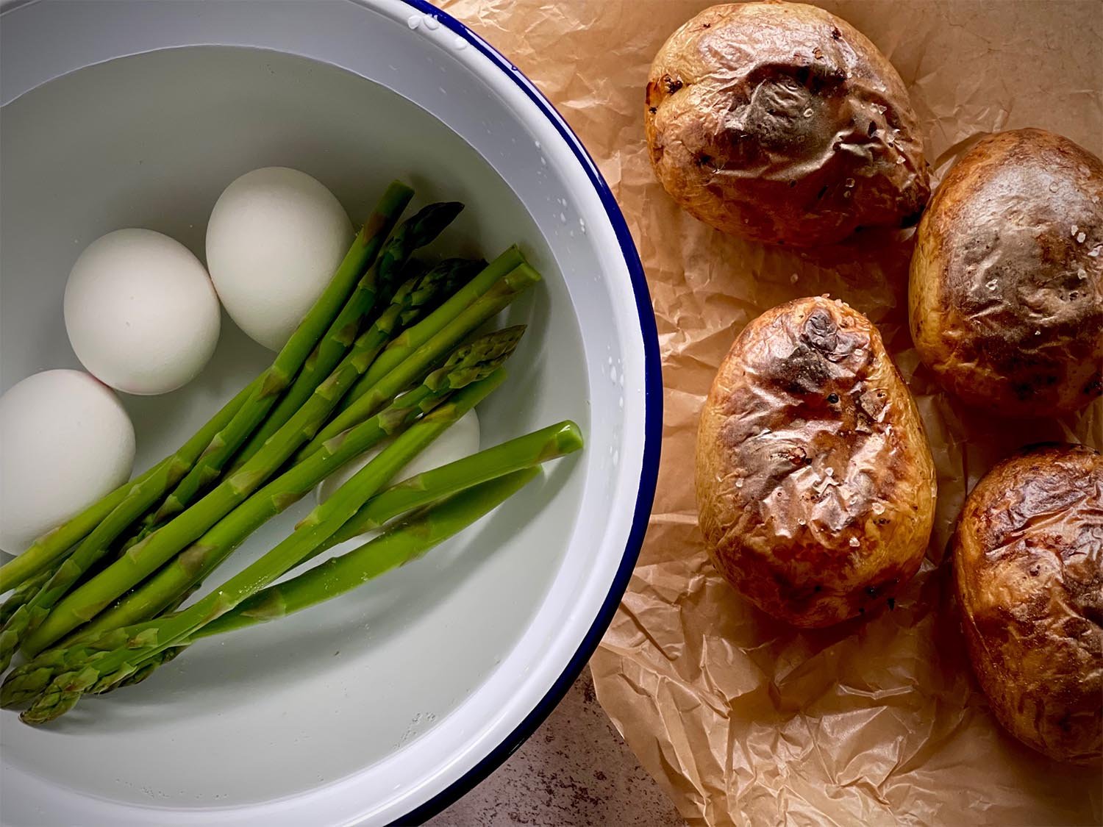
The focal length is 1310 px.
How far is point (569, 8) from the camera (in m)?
0.431
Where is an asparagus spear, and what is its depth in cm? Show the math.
Location: (330, 573)
Opposite edges: (8, 705), (537, 471)
Apparent span = sqrt((537 - 8)^2 + (705 - 471)^2) = 578 px
True span: about 18.1 cm
Distance = focal length * true span / apparent span = 1310 * 18.1 / 578 = 41.0 cm
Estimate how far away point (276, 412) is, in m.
0.419
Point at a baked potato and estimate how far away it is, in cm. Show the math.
Location: (813, 465)
Opposite edges: (800, 300), (826, 624)
Apparent span = sqrt((826 - 800)^2 + (624 - 300)^2) = 325 px
True span: about 9.7 cm
Distance = focal length * true span / apparent span = 1310 * 9.7 / 325 = 39.1 cm
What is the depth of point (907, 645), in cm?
42.2
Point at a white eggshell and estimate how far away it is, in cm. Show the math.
Location: (275, 248)
Opposite edges: (257, 341), (290, 171)
Apparent span = sqrt((290 - 257)^2 + (341 - 171)^2) = 173 px
True span: about 5.5 cm
Distance = focal length * true span / apparent span = 1310 * 5.5 / 173 = 41.6 cm
